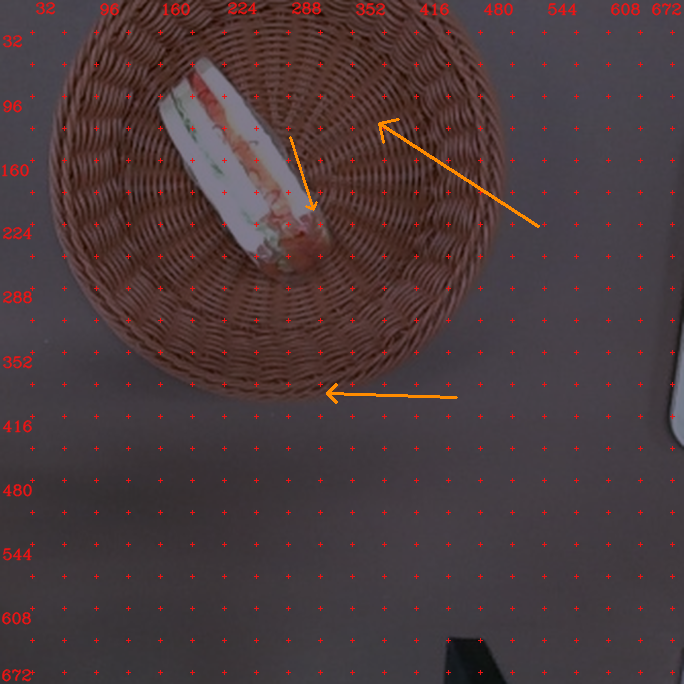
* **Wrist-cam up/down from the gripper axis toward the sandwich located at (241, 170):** up
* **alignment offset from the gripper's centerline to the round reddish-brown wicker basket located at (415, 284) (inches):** 4.4 right, then 2.5 up
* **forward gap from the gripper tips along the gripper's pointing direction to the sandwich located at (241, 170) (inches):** 12.8
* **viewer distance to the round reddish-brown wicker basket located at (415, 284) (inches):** 21.9
